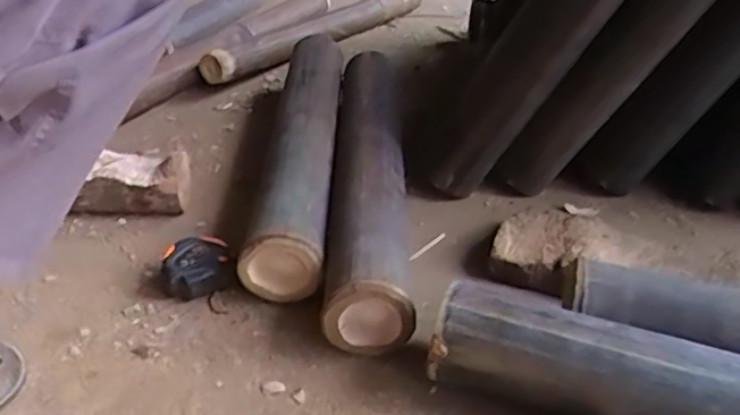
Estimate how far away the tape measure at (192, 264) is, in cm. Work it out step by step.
Endpoints: (160, 268), (233, 268)
Real size ≈ 6.9 cm
Size in pixels = 233 − 160 = 73 px
Focal length ≈ 670 px
Depth = focal length × real size / size in pixels = 670 × 6.9 / 73 = 63.3 cm
